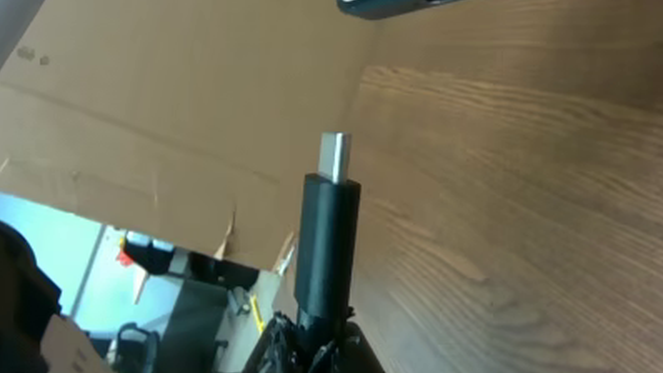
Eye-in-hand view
Q1. For the log: distance between the spot at [329, 208] and pixel [563, 94] (inches)? Format: JSON
A1. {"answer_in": 16.2}

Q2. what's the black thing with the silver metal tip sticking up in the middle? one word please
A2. connector

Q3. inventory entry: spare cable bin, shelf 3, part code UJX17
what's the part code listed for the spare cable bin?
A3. it's UJX17

Q4. Pixel [194, 94] and pixel [40, 350]: distance (inches)? Format: JSON
A4. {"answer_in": 23.7}

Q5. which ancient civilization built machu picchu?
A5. machu picchu was built by the inca.

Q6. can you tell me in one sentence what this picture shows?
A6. a black connector with a metal tip is held upright by a dark gripper, with a wood-grain surface and a brown cardboard panel behind it and a cluttered room in the background.

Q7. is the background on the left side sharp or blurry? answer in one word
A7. blurry

